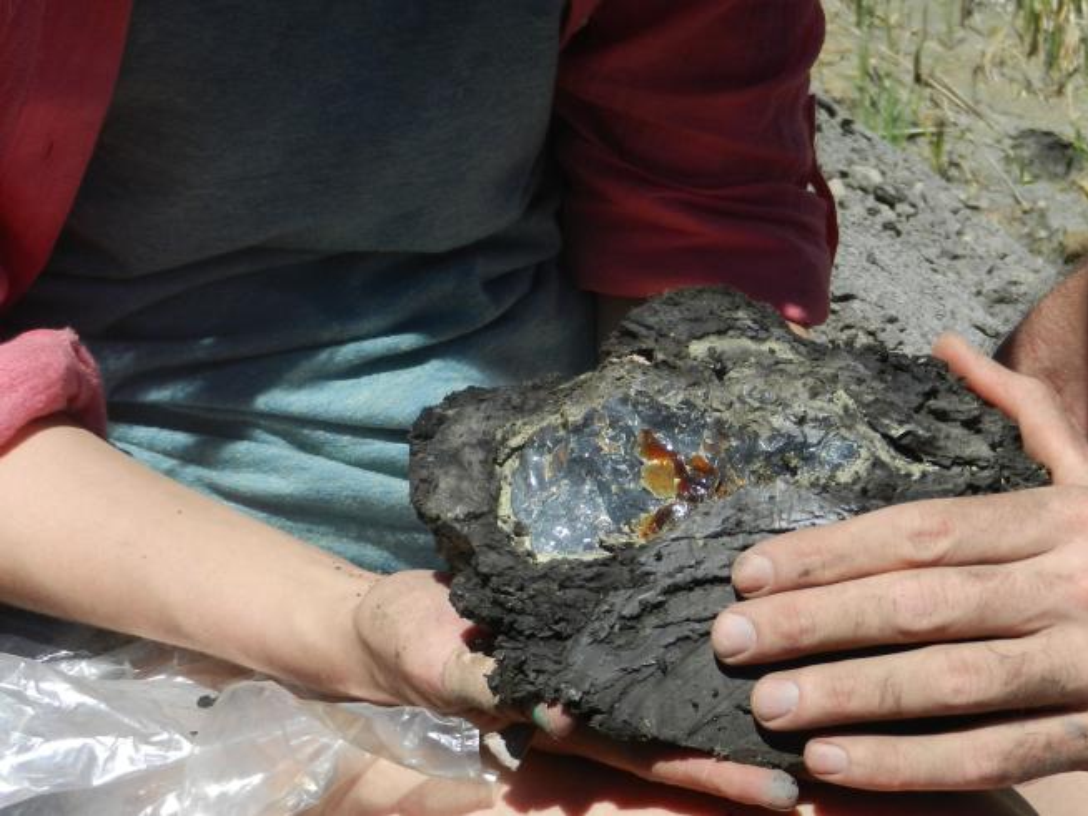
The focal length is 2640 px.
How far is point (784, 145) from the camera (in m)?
1.030
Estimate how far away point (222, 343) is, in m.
0.925
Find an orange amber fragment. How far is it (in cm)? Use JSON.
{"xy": [672, 481], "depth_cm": 82.3}
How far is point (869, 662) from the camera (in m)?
0.774
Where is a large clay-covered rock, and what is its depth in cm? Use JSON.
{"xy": [676, 504], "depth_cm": 82.1}
